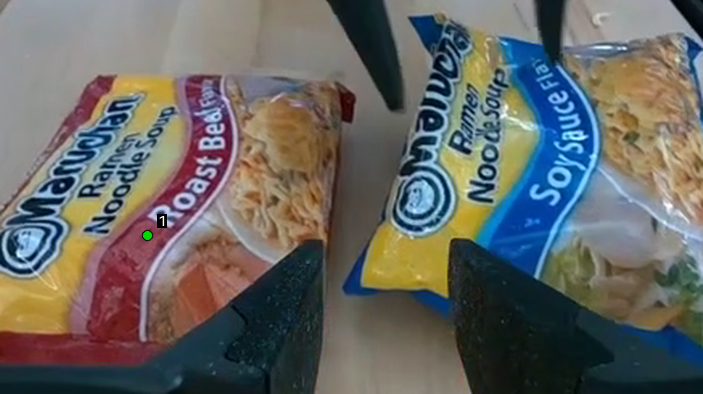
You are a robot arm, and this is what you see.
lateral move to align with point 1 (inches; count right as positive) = -2.7
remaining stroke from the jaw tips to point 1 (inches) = 1.8
